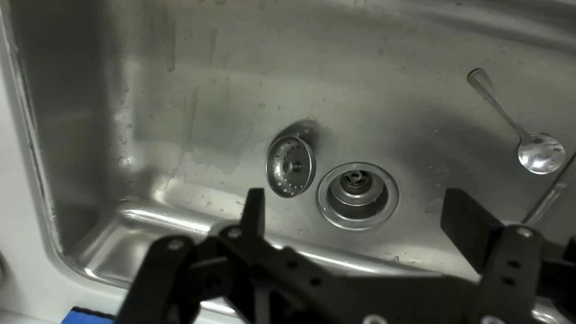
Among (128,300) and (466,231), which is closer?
(128,300)

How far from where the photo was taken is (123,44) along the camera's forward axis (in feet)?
1.325

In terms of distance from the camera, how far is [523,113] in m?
0.382

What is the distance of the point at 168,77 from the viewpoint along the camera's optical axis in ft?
1.386

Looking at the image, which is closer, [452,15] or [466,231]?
[466,231]

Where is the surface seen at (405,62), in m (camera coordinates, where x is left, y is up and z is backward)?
(-0.131, 0.114, -0.374)

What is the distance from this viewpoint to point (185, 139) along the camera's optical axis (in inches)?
18.21

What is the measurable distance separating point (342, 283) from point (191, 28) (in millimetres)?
382

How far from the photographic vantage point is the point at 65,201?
384 mm

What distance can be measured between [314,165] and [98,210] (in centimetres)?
30.4

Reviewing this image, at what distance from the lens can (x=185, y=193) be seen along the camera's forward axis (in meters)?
0.505

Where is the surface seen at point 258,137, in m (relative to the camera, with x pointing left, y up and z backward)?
(0.044, 0.035, -0.446)

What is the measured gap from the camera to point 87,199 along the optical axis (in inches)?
16.87

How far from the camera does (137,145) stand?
18.50 inches

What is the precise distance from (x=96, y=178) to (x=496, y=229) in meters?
0.458

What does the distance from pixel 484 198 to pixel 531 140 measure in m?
0.094

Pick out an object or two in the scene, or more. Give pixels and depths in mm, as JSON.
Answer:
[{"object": "drain", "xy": [357, 195], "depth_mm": 486}, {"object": "silver strainer", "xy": [290, 167], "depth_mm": 445}]

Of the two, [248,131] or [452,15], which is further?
[248,131]
